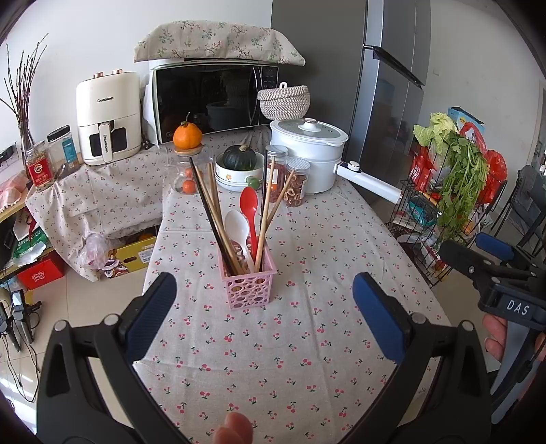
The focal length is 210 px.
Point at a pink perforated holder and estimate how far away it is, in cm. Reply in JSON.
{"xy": [251, 285], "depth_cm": 29.5}
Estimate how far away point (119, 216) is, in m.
0.595
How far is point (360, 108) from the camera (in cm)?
63.0
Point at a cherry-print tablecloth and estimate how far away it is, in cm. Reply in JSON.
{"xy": [307, 342], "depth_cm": 28.2}
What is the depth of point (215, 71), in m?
0.529
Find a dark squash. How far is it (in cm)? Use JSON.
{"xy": [239, 167], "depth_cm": 56.5}
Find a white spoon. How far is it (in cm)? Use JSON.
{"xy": [239, 229], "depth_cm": 31.3}
